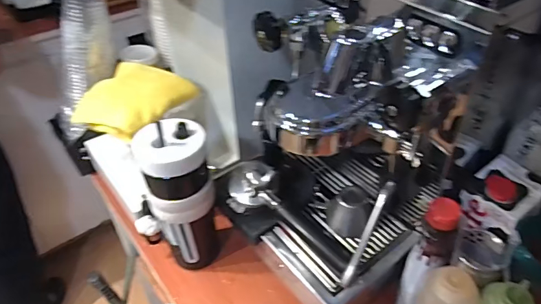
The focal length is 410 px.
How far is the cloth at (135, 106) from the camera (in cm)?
63.3
